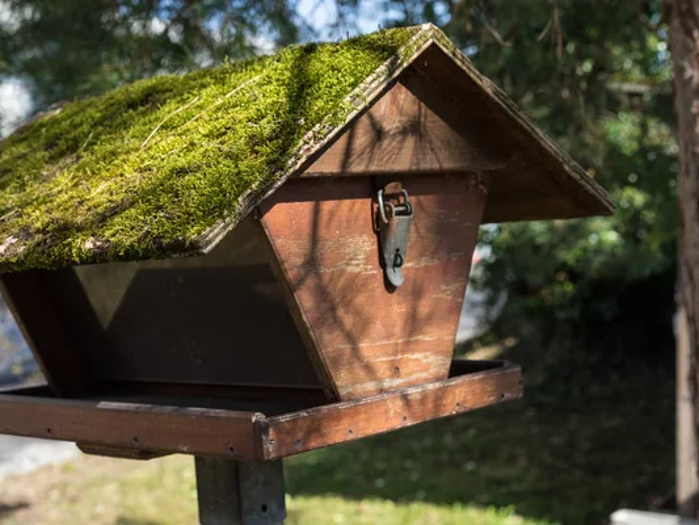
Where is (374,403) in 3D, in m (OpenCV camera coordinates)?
(0.05, 0.28, 1.99)

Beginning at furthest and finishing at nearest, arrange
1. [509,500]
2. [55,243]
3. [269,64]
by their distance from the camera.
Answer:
[509,500] > [269,64] > [55,243]

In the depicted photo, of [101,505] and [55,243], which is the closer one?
[55,243]

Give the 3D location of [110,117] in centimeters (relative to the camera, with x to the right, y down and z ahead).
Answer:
(-58, -35, 246)

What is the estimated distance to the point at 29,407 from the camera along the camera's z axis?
2.33 meters

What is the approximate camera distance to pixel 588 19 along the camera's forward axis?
4.31 metres

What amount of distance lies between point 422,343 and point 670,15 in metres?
1.67

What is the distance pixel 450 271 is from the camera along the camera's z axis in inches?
89.5

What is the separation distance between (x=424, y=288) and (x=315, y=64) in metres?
0.54

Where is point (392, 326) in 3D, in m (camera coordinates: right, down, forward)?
(0.09, 0.13, 2.14)

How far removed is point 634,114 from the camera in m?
5.54

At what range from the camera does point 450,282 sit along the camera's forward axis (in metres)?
2.27

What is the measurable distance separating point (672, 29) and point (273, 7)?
1.79m

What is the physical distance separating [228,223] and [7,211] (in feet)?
2.46

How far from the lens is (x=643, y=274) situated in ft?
24.3

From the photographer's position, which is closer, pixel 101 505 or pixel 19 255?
pixel 19 255

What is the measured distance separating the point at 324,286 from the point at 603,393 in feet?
23.5

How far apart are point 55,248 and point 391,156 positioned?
69 cm

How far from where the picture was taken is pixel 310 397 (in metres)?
2.24

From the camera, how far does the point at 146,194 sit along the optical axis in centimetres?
185

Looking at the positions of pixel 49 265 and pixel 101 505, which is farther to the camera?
pixel 101 505

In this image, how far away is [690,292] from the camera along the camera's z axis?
3222mm

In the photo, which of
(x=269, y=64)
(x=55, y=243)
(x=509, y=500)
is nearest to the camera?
(x=55, y=243)
